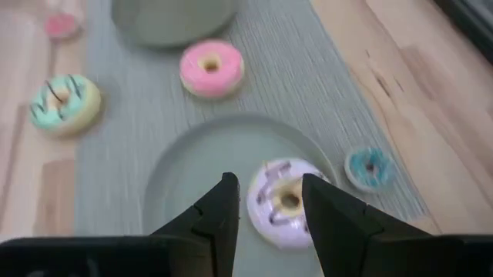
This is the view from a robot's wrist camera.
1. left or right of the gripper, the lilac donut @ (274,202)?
Right
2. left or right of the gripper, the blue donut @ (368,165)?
Right
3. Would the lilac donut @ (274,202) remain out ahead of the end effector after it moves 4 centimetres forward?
Yep
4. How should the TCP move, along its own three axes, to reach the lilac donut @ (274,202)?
Right 1.4 centimetres, then down 7.8 centimetres, then forward 9.7 centimetres
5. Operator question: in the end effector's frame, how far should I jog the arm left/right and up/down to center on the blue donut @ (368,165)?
Right 11.4 centimetres, then down 5.9 centimetres
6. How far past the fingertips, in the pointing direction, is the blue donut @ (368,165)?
13.6 centimetres
